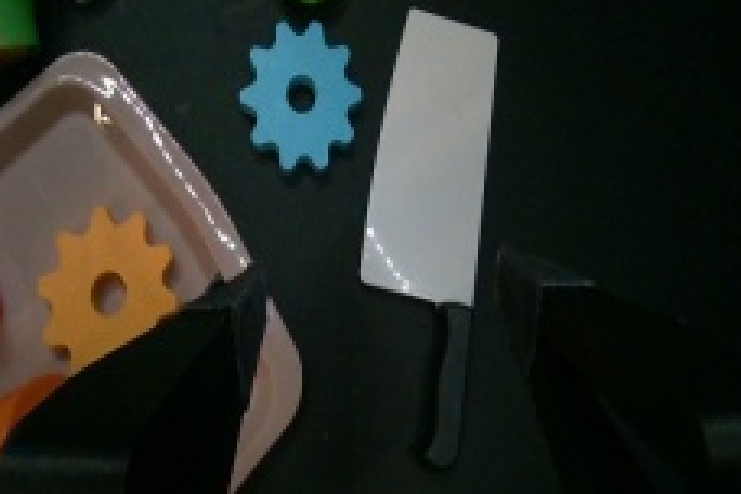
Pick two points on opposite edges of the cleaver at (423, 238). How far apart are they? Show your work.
True size ≈ 5.5 cm
Edge pixels: (370, 233), (477, 244)
Size in pixels = sqrt((477 - 370)^2 + (244 - 233)^2) = 108 px
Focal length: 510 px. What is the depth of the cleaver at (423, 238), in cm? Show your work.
Depth = focal length * true size / size in pixels = 510 * 5.5 / 108 = 26.0 cm
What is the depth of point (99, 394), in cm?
8.2
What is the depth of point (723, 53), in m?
0.303
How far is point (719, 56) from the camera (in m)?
0.303
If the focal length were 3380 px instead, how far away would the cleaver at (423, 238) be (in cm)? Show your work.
Depth = focal length * true size / size in pixels = 3380 * 5.5 / 108 = 172.1 cm
